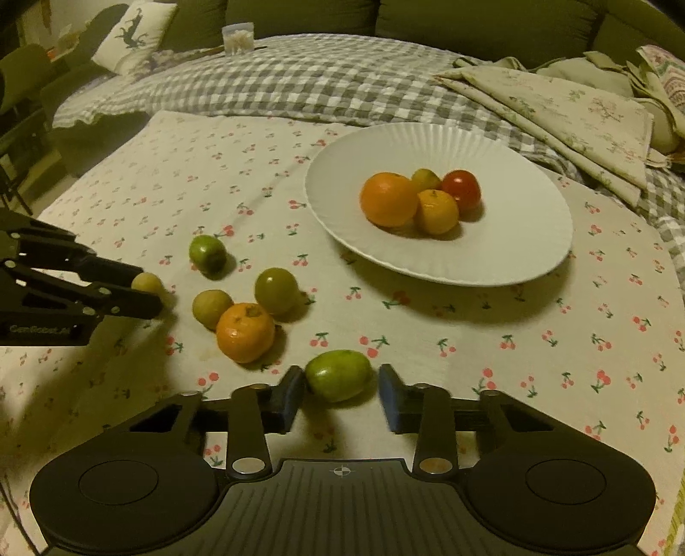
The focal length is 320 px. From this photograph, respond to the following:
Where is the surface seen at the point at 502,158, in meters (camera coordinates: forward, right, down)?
(0.254, 0.149, -0.130)

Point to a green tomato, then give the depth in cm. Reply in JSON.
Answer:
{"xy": [276, 290], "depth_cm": 18.5}

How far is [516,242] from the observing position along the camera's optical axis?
0.676ft

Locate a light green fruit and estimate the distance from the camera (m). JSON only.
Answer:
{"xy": [339, 374], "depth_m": 0.137}

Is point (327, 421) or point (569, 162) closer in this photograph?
point (327, 421)

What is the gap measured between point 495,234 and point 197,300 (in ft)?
0.720

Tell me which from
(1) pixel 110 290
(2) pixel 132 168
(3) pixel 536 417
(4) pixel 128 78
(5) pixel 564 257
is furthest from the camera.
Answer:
(4) pixel 128 78

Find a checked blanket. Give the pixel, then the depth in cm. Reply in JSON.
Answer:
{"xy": [300, 81], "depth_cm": 36.9}

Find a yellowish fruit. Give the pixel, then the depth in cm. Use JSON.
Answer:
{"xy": [211, 308], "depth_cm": 18.3}

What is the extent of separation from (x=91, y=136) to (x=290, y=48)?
2.195ft

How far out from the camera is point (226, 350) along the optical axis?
0.169 m

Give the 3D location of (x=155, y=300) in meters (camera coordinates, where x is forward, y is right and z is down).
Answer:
(0.178, -0.120, 0.003)

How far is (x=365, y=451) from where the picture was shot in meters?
0.146

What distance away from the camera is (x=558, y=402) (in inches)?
5.93

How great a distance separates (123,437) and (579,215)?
350 millimetres

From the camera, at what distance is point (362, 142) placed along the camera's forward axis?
0.881 feet

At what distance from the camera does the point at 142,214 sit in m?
0.281

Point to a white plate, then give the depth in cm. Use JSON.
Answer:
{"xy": [505, 257], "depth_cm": 19.4}

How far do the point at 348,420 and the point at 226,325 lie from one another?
0.084 meters

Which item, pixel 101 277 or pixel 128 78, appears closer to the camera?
pixel 101 277

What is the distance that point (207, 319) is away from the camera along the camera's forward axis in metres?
0.183

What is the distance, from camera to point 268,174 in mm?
296

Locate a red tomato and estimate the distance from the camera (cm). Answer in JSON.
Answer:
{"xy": [461, 188], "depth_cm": 22.7}
